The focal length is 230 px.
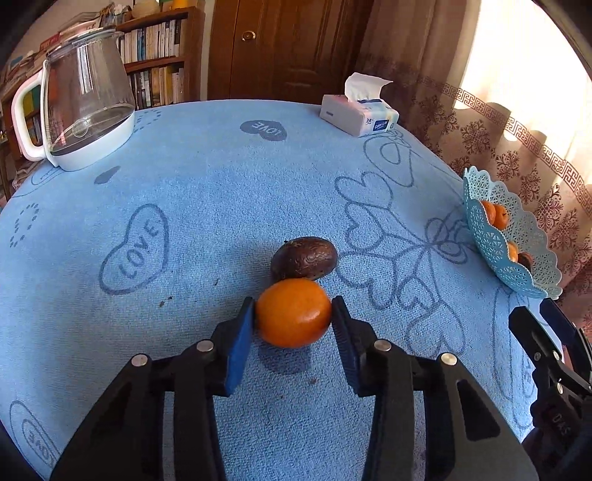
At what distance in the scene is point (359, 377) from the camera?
6.6 centimetres

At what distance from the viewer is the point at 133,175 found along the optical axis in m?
0.185

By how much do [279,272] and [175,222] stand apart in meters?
0.097

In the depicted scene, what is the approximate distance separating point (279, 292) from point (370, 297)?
0.074 m

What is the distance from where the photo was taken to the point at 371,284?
15.7cm

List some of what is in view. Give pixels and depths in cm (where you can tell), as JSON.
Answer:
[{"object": "glass kettle", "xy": [87, 100]}, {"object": "dark wrinkled fruit", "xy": [304, 257], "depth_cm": 12.2}, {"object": "blue tablecloth", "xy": [207, 192], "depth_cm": 18.6}, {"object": "tissue box", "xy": [361, 117], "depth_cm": 30.2}, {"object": "orange", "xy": [293, 313], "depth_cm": 10.3}]

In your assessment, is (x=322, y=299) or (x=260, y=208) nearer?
(x=322, y=299)

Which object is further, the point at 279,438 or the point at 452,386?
the point at 279,438

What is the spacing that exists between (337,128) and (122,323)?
382 mm

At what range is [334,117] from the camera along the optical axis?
0.339 meters

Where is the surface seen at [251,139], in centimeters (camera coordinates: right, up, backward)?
(-5.3, 13.2, -26.3)

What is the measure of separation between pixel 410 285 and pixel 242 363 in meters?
0.139

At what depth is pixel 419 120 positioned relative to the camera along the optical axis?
0.812 metres

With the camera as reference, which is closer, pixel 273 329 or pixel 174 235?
pixel 273 329

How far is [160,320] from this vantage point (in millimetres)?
114

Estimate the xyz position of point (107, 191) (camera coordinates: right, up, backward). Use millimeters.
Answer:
(-185, 53, -166)

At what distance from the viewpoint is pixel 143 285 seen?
0.409ft

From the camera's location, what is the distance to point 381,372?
0.066m
